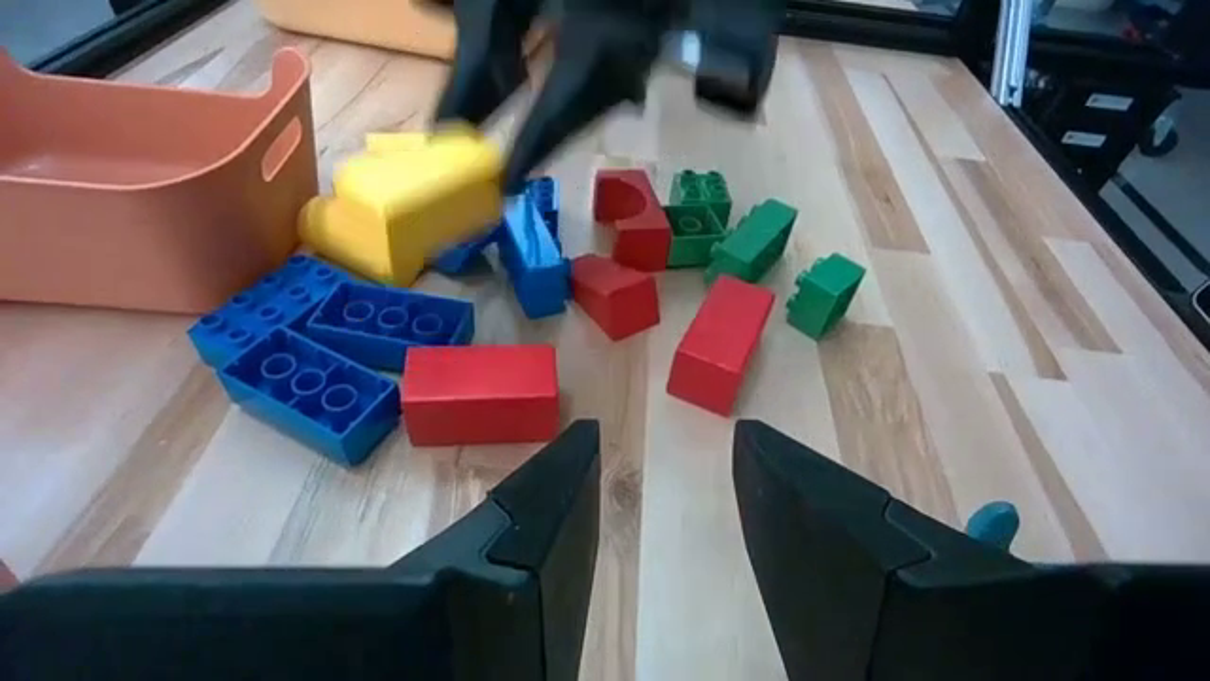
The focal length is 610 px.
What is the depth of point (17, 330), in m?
0.274
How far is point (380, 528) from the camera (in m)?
0.226
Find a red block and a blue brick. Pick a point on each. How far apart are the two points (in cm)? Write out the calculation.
Red block: at (721, 339), depth ≈ 27.0 cm
Blue brick: at (271, 305), depth ≈ 26.7 cm
Difference in the image plane ≈ 19.8 cm
Depth difference = 27.0 - 26.7 = 0.3 cm
Straight-line distance = √(difference in the image plane² + depth difference²) = √(19.8² + 0.3²) = 19.8 cm
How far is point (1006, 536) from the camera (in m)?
0.164
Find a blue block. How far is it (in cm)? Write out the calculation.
Location: (326, 400)
Edges: (237, 357), (388, 433)
Size in the image = √((388 - 237)² + (433 - 357)²) = 169 px
Real size ≈ 6.9 cm
Distance = focal length × real size / size in the image = 610 × 6.9 / 169 = 24.9 cm
